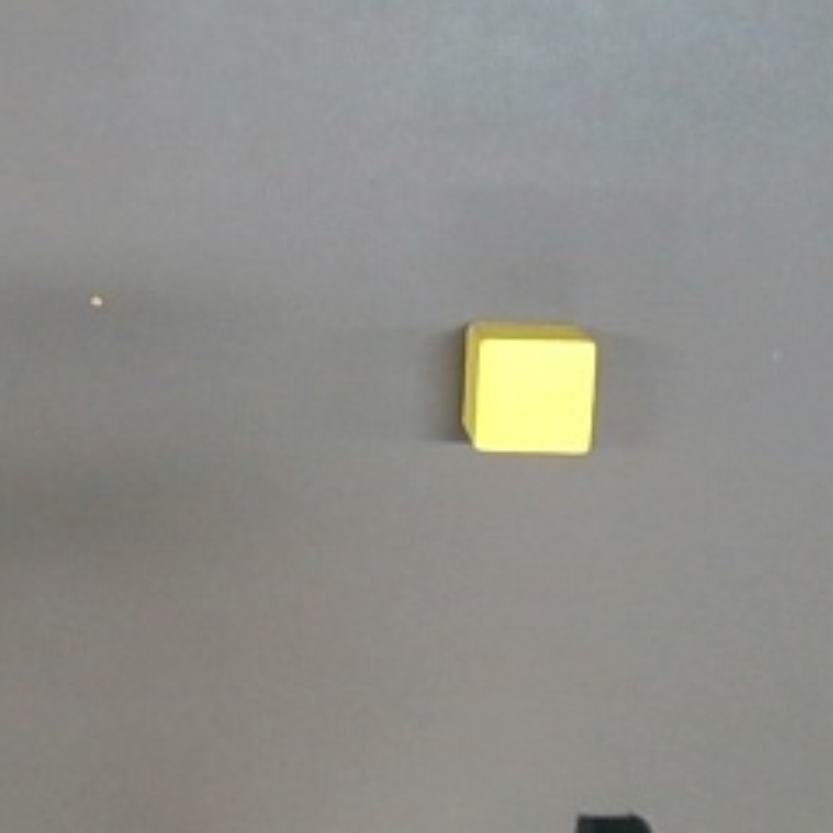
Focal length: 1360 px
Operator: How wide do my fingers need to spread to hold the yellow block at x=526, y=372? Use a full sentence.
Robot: From the image, the width of the yellow block at x=526, y=372 is estimated at 5 centimeters.
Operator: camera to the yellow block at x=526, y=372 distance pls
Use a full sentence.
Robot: The yellow block at x=526, y=372 has a depth from the camera of 58 centimeters.
